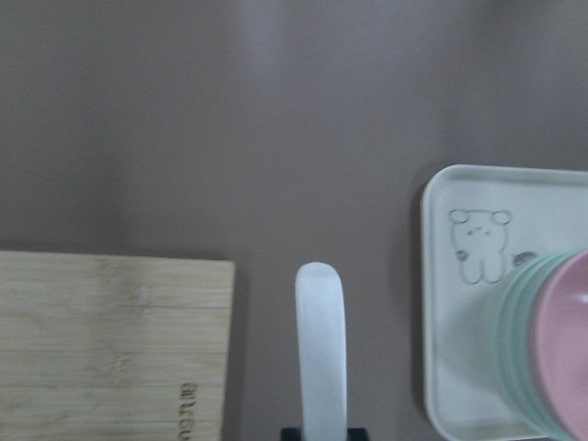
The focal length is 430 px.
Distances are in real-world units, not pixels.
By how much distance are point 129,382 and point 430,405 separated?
0.22 m

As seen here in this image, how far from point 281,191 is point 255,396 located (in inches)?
6.19

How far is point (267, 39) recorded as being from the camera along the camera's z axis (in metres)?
0.36

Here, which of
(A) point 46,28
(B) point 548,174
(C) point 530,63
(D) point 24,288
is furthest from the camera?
(C) point 530,63

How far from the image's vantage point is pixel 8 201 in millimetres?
307

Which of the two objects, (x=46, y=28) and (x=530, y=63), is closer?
(x=46, y=28)

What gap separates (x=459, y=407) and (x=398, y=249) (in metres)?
0.13

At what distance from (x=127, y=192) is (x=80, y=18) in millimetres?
145

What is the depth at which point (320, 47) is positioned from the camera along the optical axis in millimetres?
370

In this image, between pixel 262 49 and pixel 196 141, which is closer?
pixel 196 141

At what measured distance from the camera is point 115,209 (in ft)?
1.05

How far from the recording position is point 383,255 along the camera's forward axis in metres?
0.35

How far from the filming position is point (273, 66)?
0.36 meters

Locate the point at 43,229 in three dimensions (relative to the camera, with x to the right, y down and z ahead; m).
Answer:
(-0.181, 0.004, 0.308)

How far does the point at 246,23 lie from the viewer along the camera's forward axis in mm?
361

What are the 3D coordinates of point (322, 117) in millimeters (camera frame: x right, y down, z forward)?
(23, -89, 360)

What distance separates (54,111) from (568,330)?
423mm

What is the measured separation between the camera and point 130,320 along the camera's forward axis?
296mm

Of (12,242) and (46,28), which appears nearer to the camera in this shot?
(12,242)

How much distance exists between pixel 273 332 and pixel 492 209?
218mm

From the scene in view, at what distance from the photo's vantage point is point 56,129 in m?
0.32

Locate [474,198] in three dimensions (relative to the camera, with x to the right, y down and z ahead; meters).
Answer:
(0.156, -0.021, 0.372)

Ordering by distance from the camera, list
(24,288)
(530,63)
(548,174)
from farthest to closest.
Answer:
(530,63), (548,174), (24,288)
